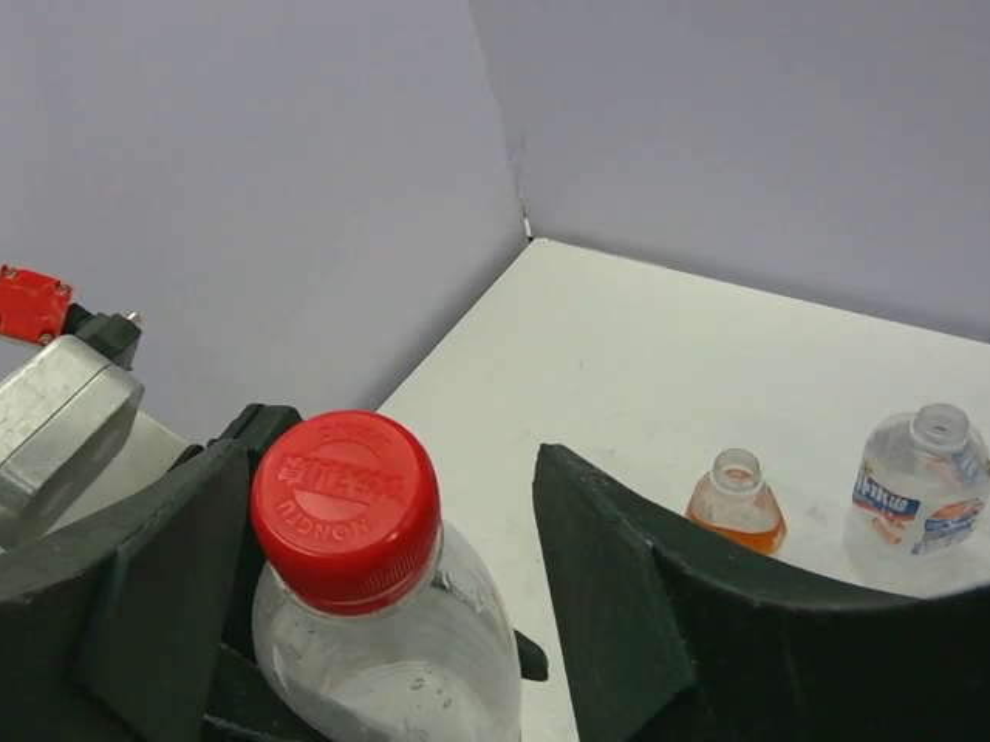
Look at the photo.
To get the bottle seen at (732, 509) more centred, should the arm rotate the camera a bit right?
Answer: Yes.
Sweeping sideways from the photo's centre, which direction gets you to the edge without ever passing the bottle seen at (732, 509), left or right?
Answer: Left.
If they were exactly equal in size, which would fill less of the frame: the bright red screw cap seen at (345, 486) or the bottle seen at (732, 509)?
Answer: The bottle.
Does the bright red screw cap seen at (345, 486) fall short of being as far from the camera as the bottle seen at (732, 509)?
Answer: Yes.
